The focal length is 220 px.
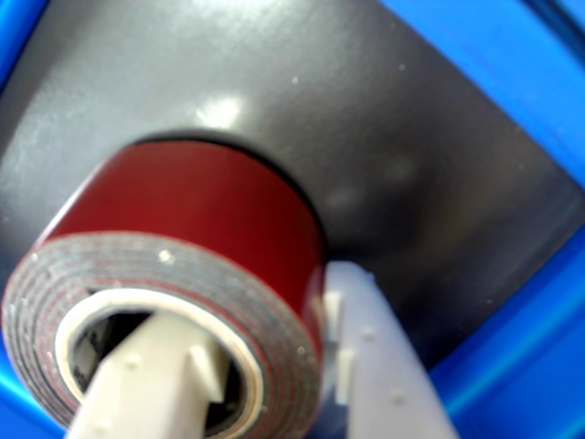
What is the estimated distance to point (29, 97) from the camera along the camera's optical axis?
106mm

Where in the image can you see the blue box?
[512,110]

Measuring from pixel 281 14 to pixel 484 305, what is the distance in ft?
0.560

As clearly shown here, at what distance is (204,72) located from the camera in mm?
98

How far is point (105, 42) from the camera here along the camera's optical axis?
0.097 metres

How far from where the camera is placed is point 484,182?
0.337 ft

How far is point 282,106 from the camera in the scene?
0.099 meters

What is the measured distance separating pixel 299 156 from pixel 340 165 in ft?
0.065

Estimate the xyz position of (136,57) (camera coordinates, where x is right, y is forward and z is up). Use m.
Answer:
(-0.066, 0.098, 0.071)

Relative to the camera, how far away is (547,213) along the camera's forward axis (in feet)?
0.343

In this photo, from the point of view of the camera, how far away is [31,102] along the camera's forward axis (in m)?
0.106

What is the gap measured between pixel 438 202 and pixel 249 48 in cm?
10.9

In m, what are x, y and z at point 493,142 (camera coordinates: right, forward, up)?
(0.090, 0.097, 0.034)

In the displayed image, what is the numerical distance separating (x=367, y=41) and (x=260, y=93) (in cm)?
4.8

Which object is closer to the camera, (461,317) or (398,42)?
(398,42)

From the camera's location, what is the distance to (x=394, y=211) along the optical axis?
11.0 centimetres

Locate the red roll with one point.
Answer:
(202, 215)
